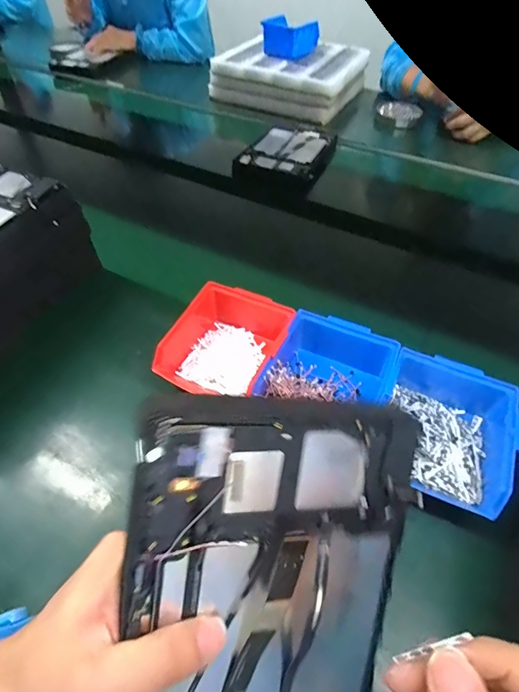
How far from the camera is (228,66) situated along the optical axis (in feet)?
3.231

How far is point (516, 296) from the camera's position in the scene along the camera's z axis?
1.028 meters

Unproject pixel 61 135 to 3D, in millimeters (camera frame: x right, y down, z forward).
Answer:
(-453, -482, 911)

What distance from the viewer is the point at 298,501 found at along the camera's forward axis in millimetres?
201

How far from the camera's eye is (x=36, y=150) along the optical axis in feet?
3.830

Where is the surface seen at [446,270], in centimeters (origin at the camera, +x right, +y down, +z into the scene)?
(49.4, -20.0, 105.5)

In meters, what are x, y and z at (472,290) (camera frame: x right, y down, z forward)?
(0.566, -0.147, 1.058)

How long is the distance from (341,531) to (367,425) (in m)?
0.062

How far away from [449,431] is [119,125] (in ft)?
5.042

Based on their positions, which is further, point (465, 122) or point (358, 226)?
point (465, 122)

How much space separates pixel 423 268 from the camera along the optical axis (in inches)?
42.31

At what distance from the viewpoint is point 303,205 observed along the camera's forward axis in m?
0.810

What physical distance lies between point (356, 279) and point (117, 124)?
1041 mm

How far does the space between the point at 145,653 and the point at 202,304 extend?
35.7 centimetres

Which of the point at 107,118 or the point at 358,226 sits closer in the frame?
the point at 358,226

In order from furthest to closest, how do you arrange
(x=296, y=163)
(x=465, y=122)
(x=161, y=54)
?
(x=161, y=54)
(x=465, y=122)
(x=296, y=163)

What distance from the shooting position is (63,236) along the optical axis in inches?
18.64

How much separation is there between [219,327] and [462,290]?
2.670 ft

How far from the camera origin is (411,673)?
6.67 inches

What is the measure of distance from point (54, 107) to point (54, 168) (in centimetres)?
90.2

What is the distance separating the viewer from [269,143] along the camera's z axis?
0.861 metres

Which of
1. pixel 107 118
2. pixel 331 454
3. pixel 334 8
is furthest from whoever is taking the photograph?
pixel 334 8

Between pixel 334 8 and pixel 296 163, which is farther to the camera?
pixel 334 8
